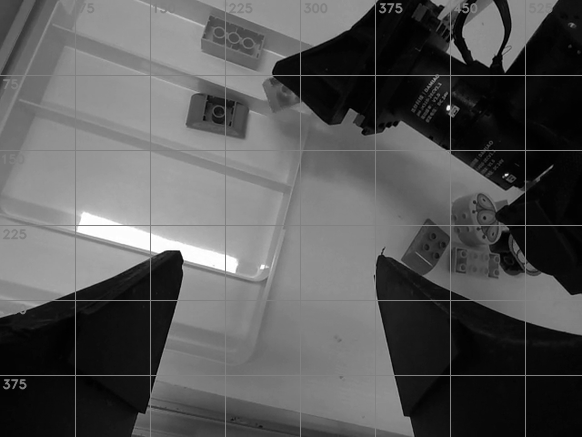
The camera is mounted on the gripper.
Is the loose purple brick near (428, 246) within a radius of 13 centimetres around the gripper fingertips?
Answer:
no
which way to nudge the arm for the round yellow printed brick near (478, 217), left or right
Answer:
right
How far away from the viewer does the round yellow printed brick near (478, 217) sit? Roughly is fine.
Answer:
~42 centimetres
